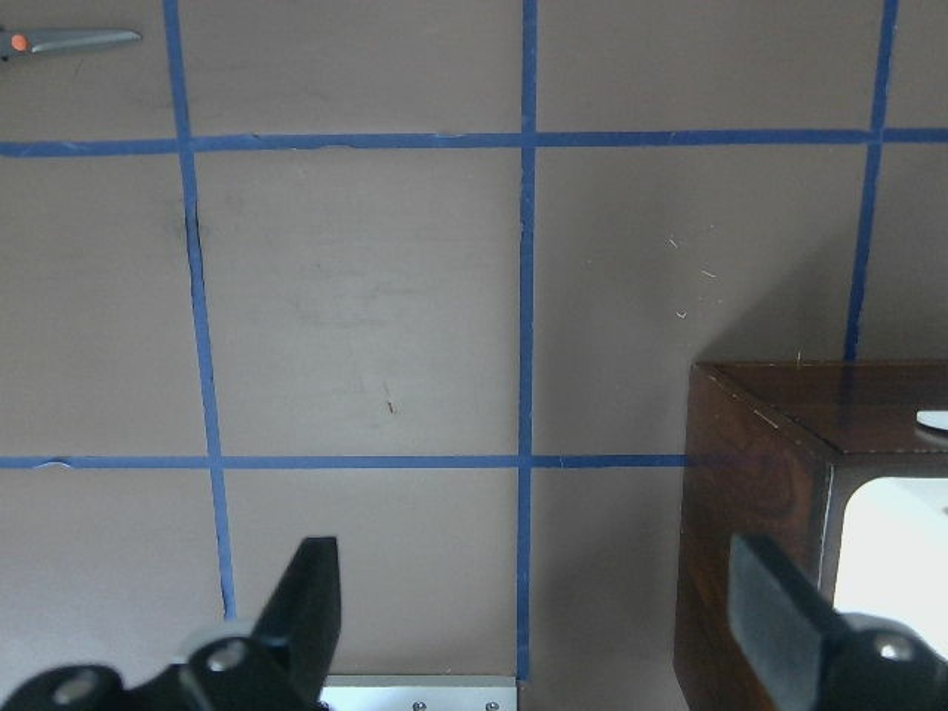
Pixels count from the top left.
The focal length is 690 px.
**Question:** Compute the lateral displacement of the drawer box at pixel (763, 519) from the center of the fingertips.
**Answer:** right: 15.4 centimetres

**Question:** How far away along the pointing direction is the drawer box at pixel (763, 519) from the gripper fingertips?
**Answer:** 23.4 centimetres

